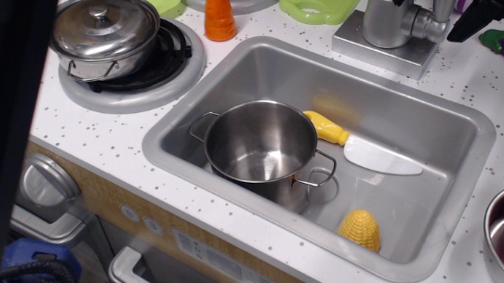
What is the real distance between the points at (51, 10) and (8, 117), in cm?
3.4
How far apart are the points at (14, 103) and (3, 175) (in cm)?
2.5
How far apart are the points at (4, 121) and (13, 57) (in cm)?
2.0
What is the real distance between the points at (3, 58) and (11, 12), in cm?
1.3
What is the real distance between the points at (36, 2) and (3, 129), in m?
0.039
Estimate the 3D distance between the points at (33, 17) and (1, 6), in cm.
0.9
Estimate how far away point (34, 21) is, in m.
0.149
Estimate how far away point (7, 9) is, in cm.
14.2
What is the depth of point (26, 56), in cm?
15.2
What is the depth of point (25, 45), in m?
0.150
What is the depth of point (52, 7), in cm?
15.0
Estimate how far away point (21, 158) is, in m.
0.169
